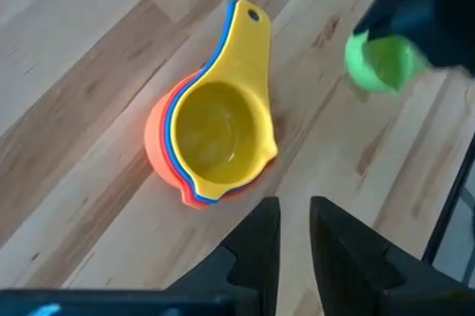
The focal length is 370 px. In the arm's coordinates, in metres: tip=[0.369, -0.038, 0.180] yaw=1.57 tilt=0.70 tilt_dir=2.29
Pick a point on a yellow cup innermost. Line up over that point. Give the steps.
Yellow cup innermost: at (216, 137)
Going straight down, the gripper lands at: (138, 197)
Offset right in the picture ≈ 0.050 m
Offset up in the picture ≈ 0.045 m
Picture right, in the arm's axes = (cos(yaw), sin(yaw)) = (cos(1.57), sin(1.57)) = (0.001, 1.000)
Picture up, in the arm's axes = (-sin(yaw), cos(yaw)) = (-1.000, 0.001)
Move = offset right × picture right + offset up × picture up = 0.050 × (0.001, 1.000) + 0.045 × (-1.000, 0.001) = (-0.045, 0.050) m
Goal = tip + move = (0.369, -0.038) + (-0.045, 0.050) = (0.324, 0.012) m
Length of the move = √((-0.045)² + 0.050²) = 0.067 m
Lined up already (within 0.02 m)? 0.067 ≥ 0.02, so no
